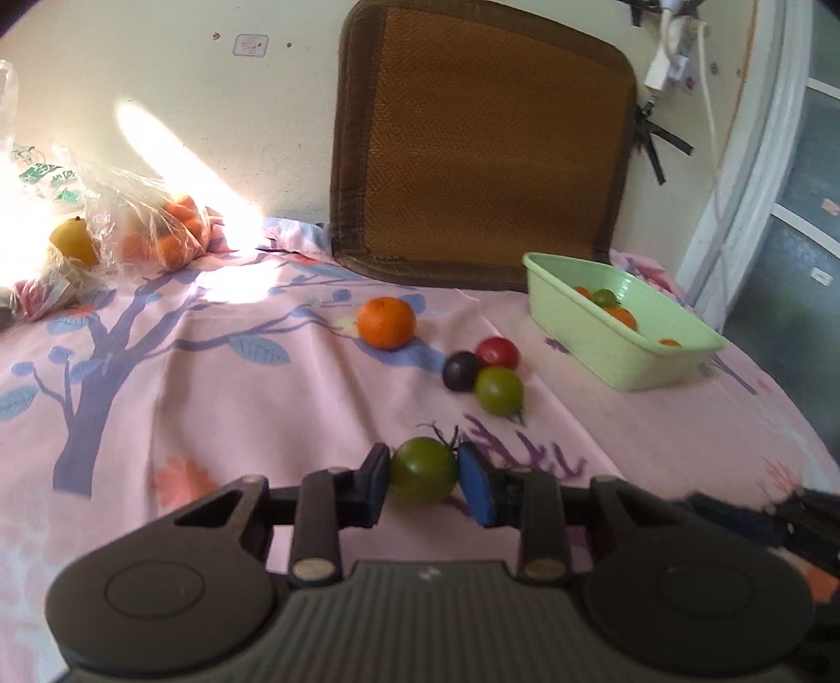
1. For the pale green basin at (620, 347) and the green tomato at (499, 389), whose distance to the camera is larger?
the pale green basin
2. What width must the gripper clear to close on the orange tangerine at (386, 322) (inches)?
1.5 inches
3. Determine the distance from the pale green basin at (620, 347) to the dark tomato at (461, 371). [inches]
4.9 inches
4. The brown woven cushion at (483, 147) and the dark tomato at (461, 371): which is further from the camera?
the brown woven cushion
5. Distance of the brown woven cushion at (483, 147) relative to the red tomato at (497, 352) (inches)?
10.6 inches
